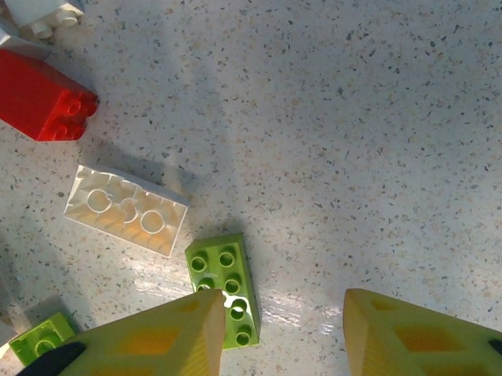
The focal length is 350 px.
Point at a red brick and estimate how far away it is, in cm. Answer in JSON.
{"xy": [41, 97], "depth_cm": 17.3}
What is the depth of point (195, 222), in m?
0.212
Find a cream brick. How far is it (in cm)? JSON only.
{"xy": [126, 210], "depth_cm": 19.0}
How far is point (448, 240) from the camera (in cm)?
21.0
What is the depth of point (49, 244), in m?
0.215
